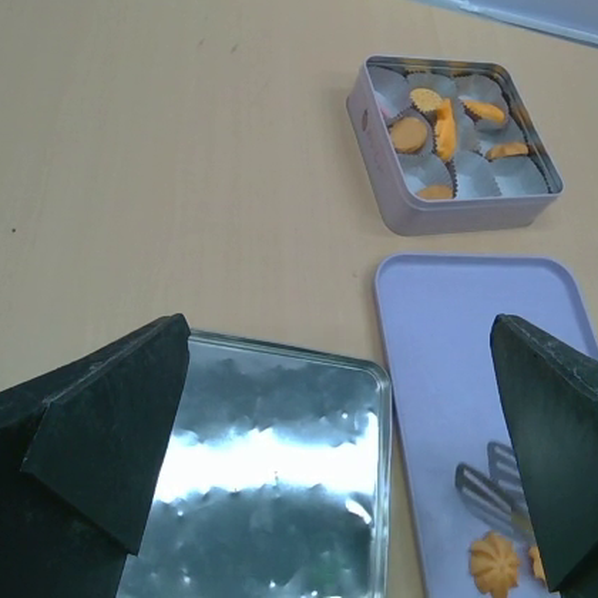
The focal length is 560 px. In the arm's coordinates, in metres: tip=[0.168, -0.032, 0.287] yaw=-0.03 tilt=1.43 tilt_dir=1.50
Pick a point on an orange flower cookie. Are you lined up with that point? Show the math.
Orange flower cookie: at (494, 563)
Where the gripper would land if lowered vertically: (229, 486)
Error right in the picture ≈ 0.196 m
Error up in the picture ≈ -0.046 m
Picture right, in the arm's axes = (cos(yaw), sin(yaw)) = (cos(-0.03), sin(-0.03)) = (1.000, -0.030)
Picture up, in the arm's axes = (-sin(yaw), cos(yaw)) = (0.030, 1.000)
Move = error right · picture right + error up · picture up = 0.196 · (1.000, -0.030) + (-0.046) · (0.030, 1.000) = (0.195, -0.052) m
Goal = tip + move = (0.168, -0.032) + (0.195, -0.052) = (0.363, -0.084) m
Length of the move = √(0.195² + (-0.052)²) = 0.202 m
Lined up (within 0.02 m)? 0.202 ≥ 0.02, so no
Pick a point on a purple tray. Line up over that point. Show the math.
Purple tray: at (440, 302)
Where the gripper would land if lowered vertically: (229, 486)
Error right in the picture ≈ 0.171 m
Error up in the picture ≈ 0.166 m
Picture right, in the arm's axes = (cos(yaw), sin(yaw)) = (cos(-0.03), sin(-0.03)) = (1.000, -0.030)
Picture up, in the arm's axes = (-sin(yaw), cos(yaw)) = (0.030, 1.000)
Move = error right · picture right + error up · picture up = 0.171 · (1.000, -0.030) + 0.166 · (0.030, 1.000) = (0.176, 0.161) m
Goal = tip + move = (0.168, -0.032) + (0.176, 0.161) = (0.344, 0.129) m
Length of the move = √(0.176² + 0.161²) = 0.239 m
Lined up to begin with (within 0.02 m)? 0.239 ≥ 0.02, so no
